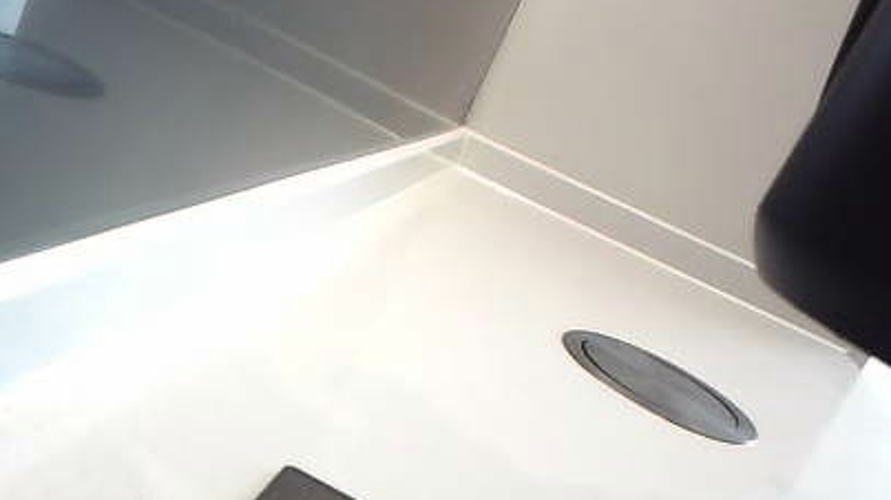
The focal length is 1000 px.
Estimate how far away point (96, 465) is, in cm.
37.8
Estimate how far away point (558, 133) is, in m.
1.383
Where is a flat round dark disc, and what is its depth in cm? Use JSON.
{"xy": [657, 383], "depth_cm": 79.2}
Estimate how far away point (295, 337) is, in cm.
57.0
